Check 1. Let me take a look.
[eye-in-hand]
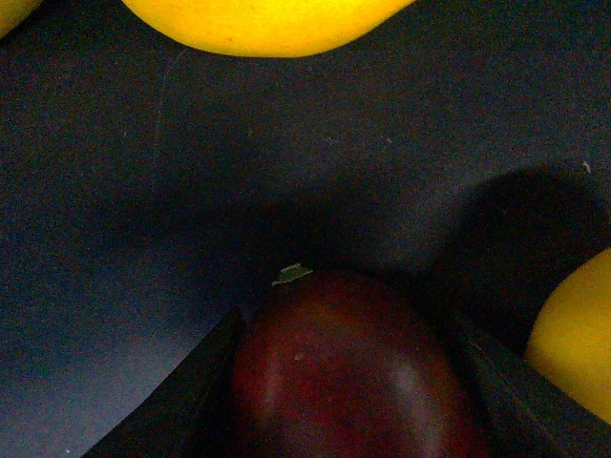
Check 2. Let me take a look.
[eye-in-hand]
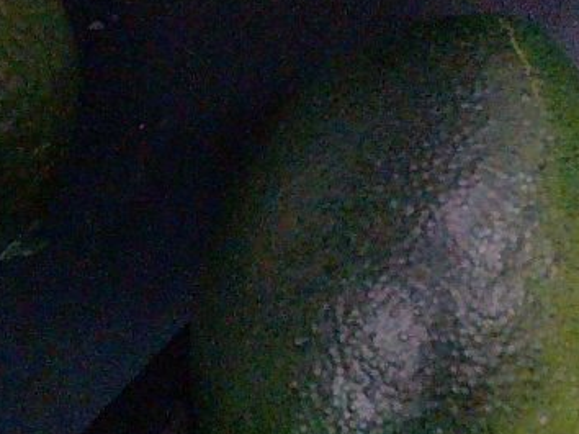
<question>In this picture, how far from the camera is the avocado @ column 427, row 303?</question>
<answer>2.5 inches</answer>
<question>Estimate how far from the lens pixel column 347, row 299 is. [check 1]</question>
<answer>3.2 inches</answer>
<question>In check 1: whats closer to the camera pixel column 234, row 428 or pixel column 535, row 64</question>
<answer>pixel column 234, row 428</answer>
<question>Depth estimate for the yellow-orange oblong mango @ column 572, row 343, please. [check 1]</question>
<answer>3.0 inches</answer>
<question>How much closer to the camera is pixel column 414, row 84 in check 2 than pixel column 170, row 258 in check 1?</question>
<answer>1.8 inches</answer>
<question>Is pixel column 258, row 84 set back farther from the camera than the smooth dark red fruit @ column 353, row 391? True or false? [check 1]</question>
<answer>true</answer>
